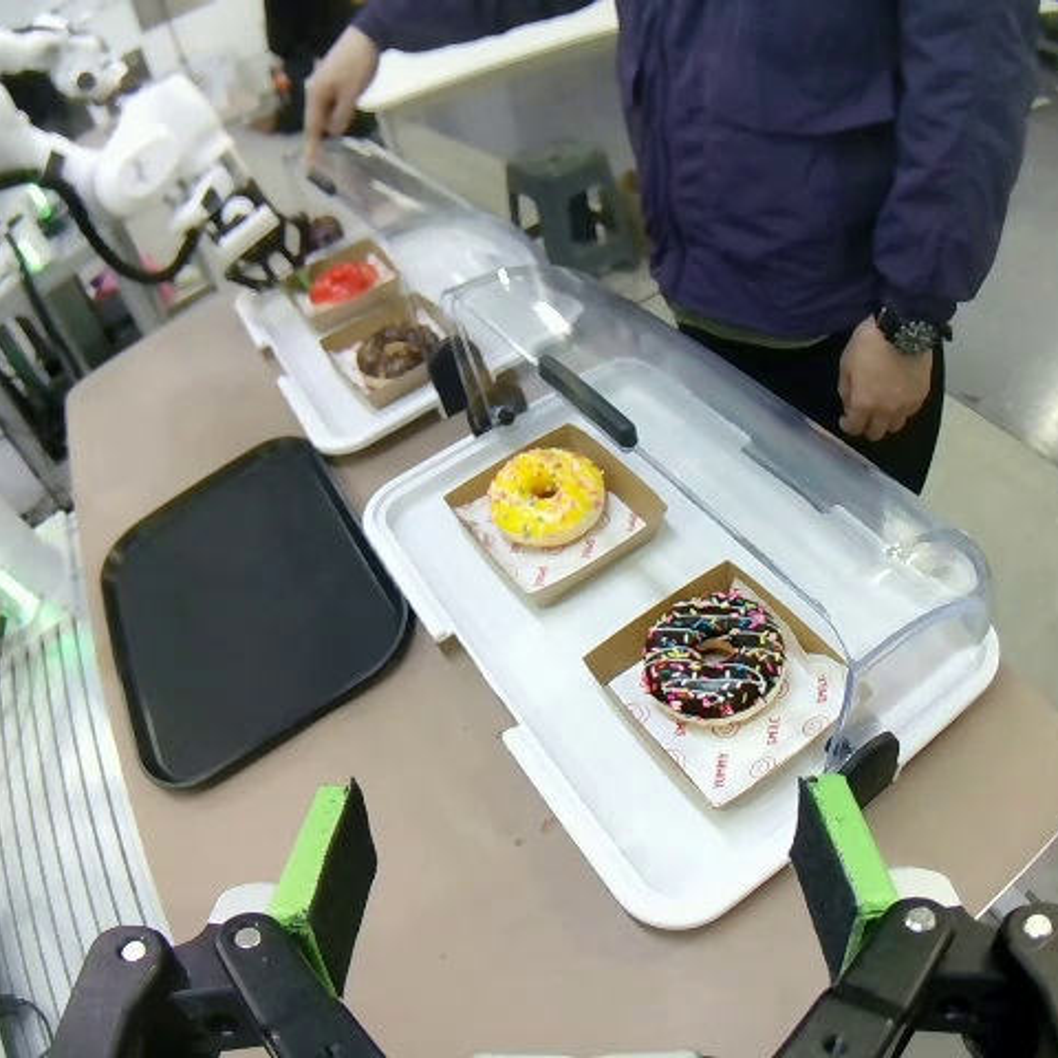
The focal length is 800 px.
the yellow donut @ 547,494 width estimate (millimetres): 92
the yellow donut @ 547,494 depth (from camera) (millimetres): 641
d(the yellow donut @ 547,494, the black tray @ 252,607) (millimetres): 280
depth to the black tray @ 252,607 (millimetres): 642
